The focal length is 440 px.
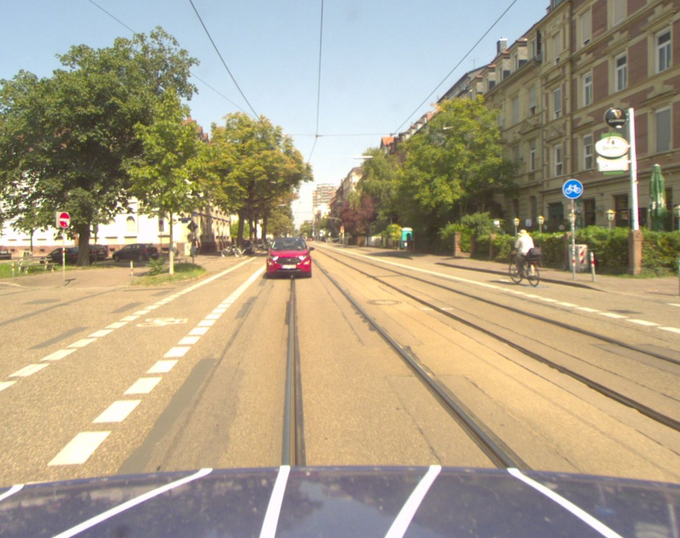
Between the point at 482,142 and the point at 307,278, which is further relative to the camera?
the point at 482,142

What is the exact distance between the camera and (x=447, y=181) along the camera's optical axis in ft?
106

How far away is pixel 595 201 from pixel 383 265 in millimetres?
13137

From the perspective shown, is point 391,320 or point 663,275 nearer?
point 391,320

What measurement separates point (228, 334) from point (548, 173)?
29.0 m

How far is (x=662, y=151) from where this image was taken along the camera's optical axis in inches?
879

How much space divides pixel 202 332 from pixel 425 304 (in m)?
5.63

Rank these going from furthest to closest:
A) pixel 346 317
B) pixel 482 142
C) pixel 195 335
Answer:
pixel 482 142 > pixel 346 317 > pixel 195 335

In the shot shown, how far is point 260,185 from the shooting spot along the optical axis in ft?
120

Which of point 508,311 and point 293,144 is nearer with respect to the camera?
point 508,311

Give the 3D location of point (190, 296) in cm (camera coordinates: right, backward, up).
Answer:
(-451, -1283, -81)

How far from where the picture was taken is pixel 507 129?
36238 millimetres

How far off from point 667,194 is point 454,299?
16989mm

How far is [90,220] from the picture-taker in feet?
71.2

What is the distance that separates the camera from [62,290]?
49.7ft

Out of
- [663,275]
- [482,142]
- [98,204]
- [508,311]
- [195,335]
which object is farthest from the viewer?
[482,142]

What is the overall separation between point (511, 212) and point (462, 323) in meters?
30.0

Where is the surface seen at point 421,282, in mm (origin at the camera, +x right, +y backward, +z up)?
(2776, -16501, -439)

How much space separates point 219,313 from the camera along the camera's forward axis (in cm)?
973

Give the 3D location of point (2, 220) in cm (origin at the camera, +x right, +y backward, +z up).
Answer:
(-1985, -2370, 282)

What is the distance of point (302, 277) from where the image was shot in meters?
18.7

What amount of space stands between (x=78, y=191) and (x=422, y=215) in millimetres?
24973

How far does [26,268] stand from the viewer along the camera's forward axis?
19.0 metres
